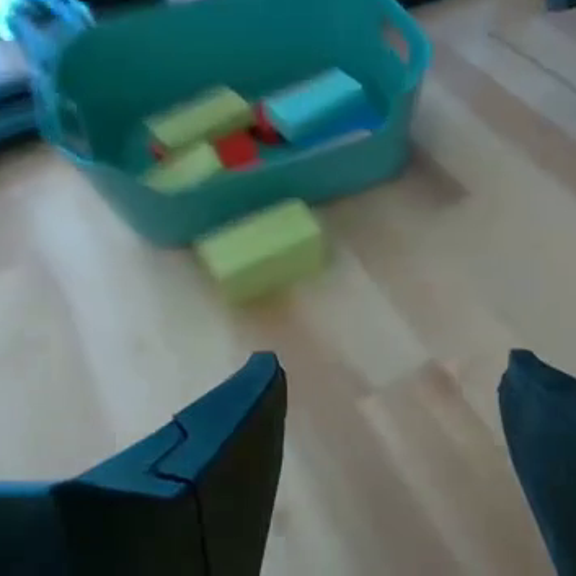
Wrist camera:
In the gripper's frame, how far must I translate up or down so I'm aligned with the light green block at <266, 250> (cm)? Down: 2.3 cm.
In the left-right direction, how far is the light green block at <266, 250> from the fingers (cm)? Left: 5.1 cm.
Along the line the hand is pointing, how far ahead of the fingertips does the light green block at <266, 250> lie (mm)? Around 177 mm.
